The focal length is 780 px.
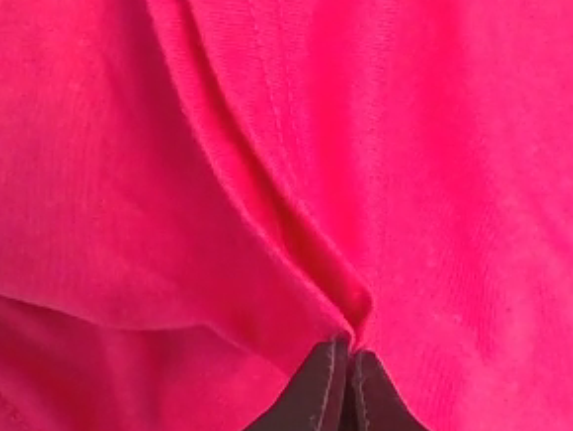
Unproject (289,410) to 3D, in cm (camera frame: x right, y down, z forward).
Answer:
(0.1, 2.7, 10.7)

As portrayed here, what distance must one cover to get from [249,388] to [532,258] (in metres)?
0.084

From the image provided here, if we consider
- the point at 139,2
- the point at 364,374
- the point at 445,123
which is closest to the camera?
the point at 364,374

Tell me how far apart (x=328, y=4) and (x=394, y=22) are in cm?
1.6

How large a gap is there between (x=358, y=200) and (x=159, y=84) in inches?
2.15

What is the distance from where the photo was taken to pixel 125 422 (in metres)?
0.194

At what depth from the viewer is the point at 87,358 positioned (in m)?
0.190

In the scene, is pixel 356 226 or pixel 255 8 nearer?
pixel 255 8

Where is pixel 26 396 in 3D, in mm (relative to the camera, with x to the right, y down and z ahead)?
(-62, 43, 188)

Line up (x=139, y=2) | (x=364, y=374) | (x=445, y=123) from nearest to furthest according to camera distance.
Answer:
(x=364, y=374) < (x=139, y=2) < (x=445, y=123)

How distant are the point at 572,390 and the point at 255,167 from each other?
0.120m

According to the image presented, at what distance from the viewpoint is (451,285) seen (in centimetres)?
20.6

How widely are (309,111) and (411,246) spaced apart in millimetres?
45

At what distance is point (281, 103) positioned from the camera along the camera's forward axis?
18.2 centimetres

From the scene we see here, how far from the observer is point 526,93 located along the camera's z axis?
19.6cm

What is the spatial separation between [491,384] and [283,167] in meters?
0.090

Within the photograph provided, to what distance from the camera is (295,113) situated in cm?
18.6

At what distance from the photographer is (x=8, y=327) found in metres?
0.184

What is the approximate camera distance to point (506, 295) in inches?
8.17

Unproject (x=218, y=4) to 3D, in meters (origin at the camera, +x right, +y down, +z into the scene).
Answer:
(-0.014, -0.045, 0.172)

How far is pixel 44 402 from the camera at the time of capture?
7.45 inches

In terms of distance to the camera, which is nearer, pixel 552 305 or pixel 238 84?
pixel 238 84
